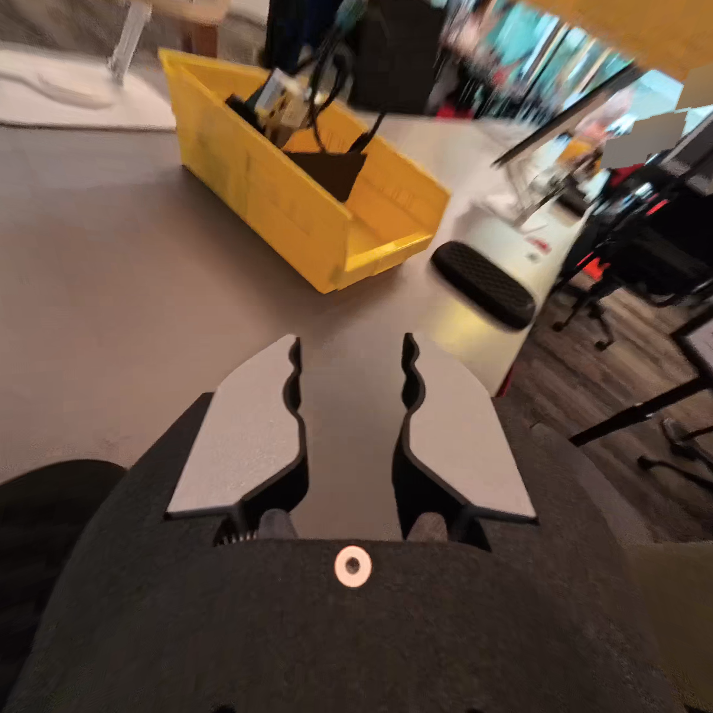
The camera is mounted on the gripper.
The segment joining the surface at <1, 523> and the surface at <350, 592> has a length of 0.191 m.
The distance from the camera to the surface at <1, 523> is 0.138 m.
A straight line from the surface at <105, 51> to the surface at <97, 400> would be 3.200 m long.
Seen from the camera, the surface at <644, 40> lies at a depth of 0.180 m.
